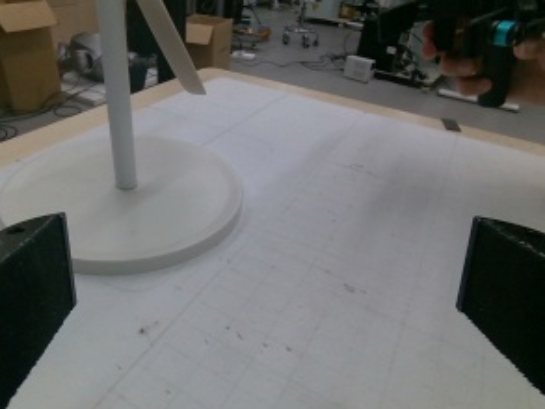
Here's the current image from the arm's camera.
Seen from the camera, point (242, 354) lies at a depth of 9 in.
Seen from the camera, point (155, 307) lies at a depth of 10 in.
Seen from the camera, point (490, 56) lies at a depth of 14 in.
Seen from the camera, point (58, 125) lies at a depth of 19 in.
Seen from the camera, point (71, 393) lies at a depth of 8 in.
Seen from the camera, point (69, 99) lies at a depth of 85 in.
